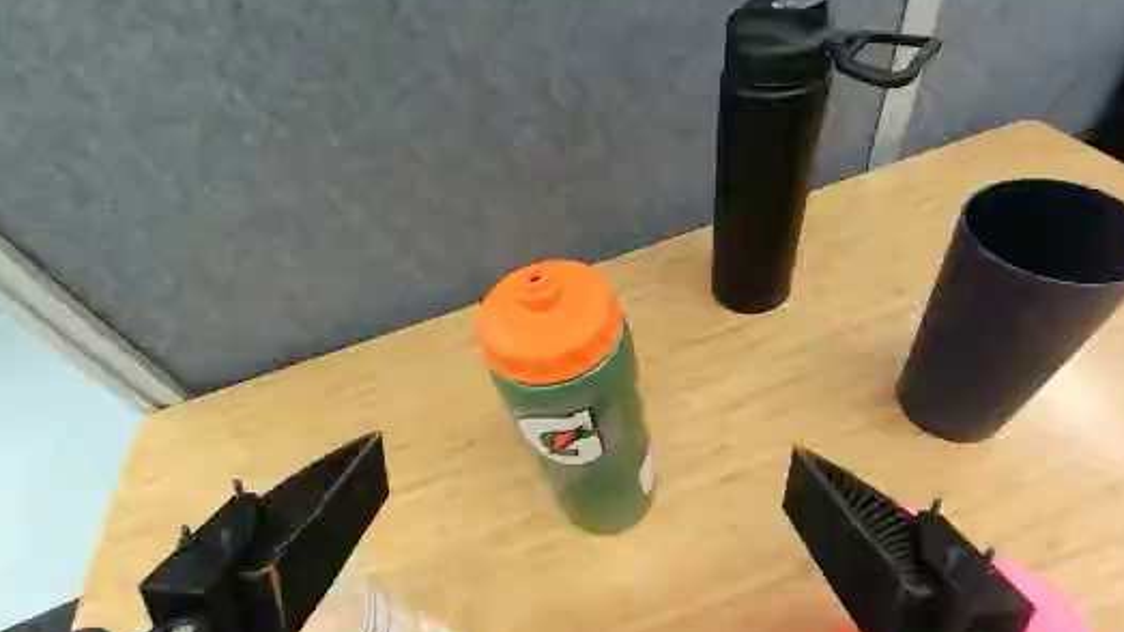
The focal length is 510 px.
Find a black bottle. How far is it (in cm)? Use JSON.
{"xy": [764, 158], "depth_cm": 36.0}
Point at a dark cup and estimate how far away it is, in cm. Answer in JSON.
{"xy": [1017, 319], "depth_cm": 26.6}
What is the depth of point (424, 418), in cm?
46.3
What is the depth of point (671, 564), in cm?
34.3
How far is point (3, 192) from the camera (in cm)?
37.2
